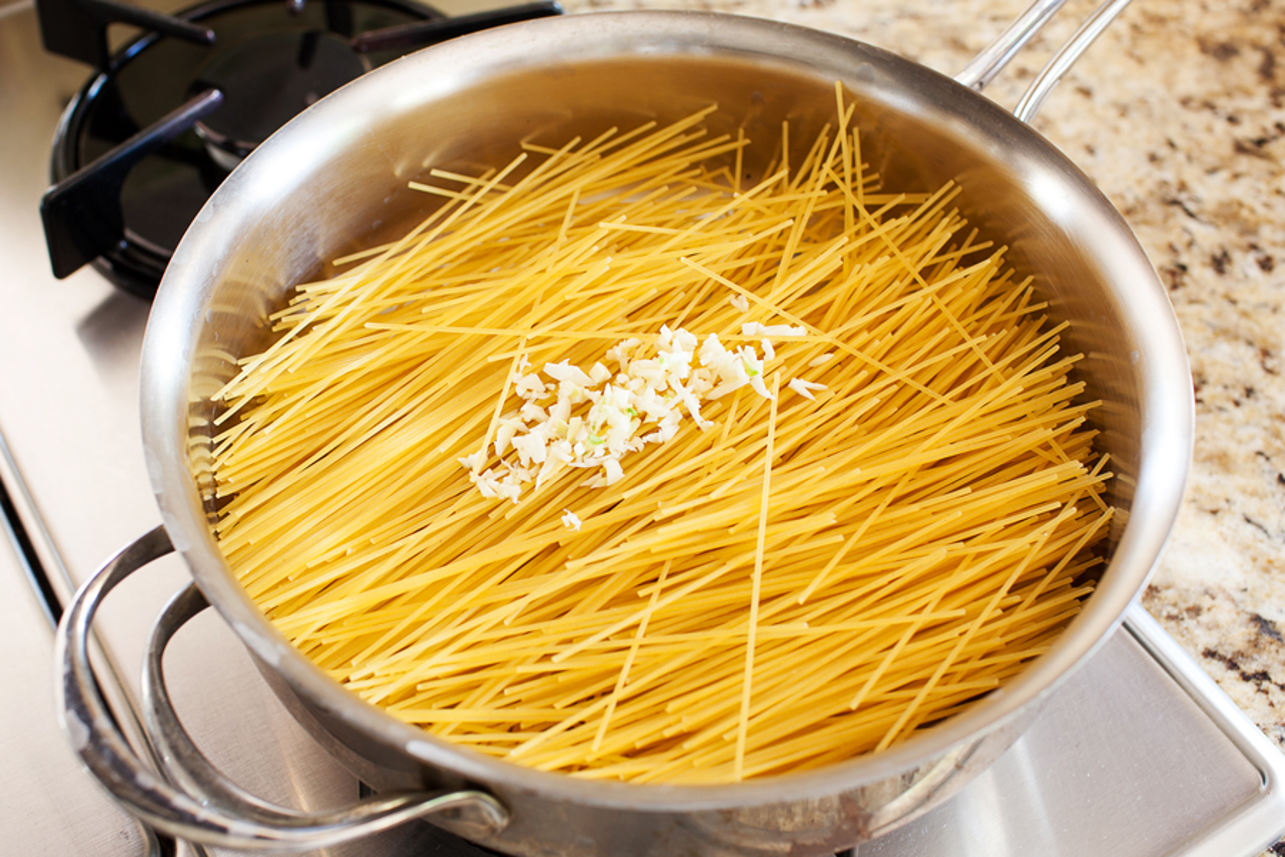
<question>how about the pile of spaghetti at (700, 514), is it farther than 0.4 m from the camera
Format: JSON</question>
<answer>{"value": false}</answer>
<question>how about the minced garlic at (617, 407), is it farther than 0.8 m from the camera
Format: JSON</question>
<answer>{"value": false}</answer>
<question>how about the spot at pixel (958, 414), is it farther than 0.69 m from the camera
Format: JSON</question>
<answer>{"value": false}</answer>
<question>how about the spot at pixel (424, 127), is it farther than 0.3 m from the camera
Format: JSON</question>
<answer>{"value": true}</answer>
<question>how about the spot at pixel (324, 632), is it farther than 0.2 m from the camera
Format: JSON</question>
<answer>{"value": true}</answer>
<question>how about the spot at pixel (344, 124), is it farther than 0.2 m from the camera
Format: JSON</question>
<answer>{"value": true}</answer>
